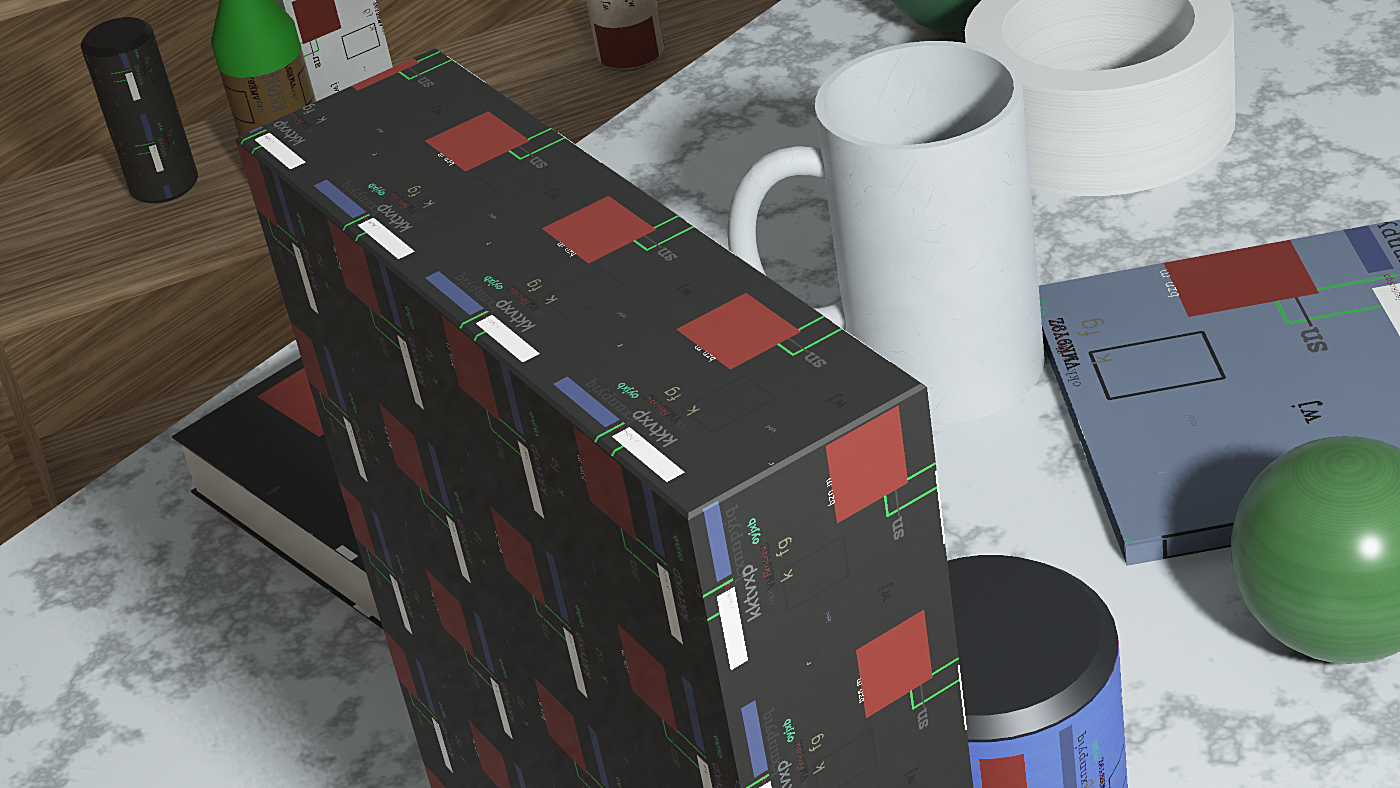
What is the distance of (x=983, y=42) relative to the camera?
3.265 feet

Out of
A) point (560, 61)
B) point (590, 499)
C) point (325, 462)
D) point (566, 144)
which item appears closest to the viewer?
point (590, 499)

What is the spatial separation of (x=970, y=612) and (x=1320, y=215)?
386 millimetres

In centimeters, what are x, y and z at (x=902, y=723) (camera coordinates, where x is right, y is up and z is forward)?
(4.1, -6.7, 50.8)

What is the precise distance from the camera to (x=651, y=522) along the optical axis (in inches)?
18.23

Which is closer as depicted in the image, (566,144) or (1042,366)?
(566,144)

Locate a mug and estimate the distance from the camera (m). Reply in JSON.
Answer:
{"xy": [925, 219], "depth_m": 0.832}

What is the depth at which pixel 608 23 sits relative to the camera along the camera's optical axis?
1907 millimetres

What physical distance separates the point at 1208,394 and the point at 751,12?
1168 millimetres

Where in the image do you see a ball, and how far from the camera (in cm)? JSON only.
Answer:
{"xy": [1324, 549], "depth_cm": 72.1}

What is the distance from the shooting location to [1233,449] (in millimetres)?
835

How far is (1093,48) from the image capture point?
1.045 meters

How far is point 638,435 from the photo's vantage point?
46.7cm

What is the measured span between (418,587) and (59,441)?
4.951 ft

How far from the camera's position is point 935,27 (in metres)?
1.086

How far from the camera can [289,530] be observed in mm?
863

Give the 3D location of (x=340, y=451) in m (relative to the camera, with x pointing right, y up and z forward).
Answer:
(-0.090, -0.014, 0.627)

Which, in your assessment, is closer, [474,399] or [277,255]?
[474,399]

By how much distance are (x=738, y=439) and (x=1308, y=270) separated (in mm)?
498
